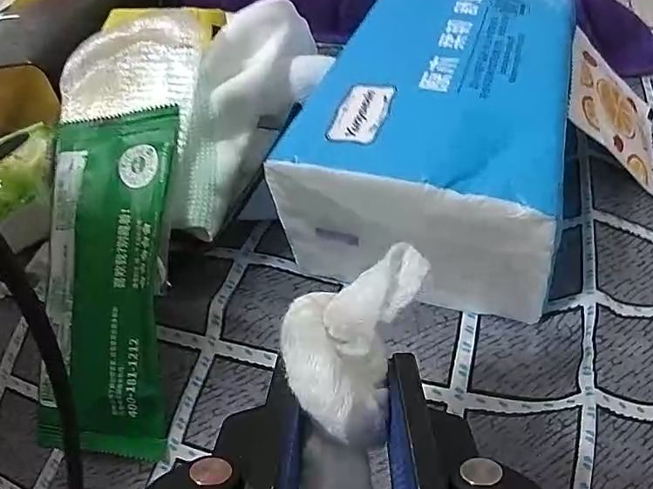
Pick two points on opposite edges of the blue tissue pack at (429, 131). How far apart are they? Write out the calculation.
True span ≈ 8.3 cm
Edges: (303, 107), (564, 157)
Span in pixels = √((564 - 303)² + (157 - 107)²) = 266 px
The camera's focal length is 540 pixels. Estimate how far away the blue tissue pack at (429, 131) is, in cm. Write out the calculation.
Depth = focal length · true span / span in pixels = 540 · 8.3 / 266 = 16.8 cm
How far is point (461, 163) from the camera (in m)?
0.15
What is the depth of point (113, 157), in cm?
18.7
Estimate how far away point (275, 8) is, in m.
0.21
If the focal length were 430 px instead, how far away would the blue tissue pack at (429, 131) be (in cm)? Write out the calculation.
Depth = focal length · true span / span in pixels = 430 · 8.3 / 266 = 13.4 cm
